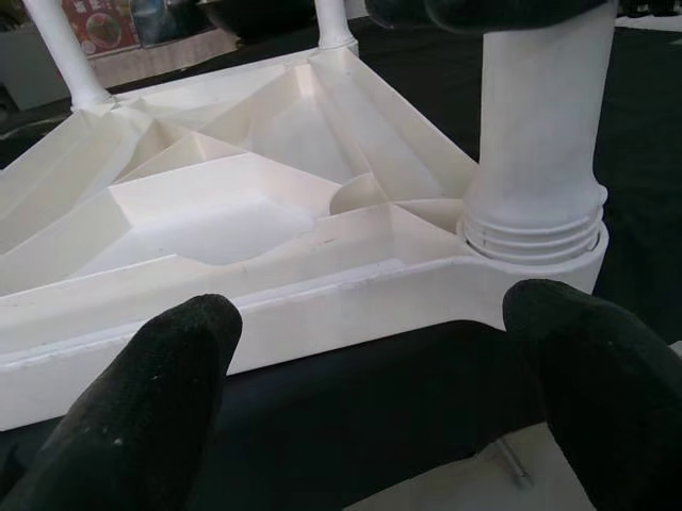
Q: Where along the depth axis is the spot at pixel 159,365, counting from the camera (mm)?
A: 68
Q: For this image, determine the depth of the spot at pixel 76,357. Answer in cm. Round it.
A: 17
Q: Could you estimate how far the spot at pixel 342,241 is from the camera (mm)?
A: 185
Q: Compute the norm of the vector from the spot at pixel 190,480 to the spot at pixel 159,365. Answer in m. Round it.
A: 0.02
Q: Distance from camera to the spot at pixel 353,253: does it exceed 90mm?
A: yep
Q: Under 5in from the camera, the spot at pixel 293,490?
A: nope
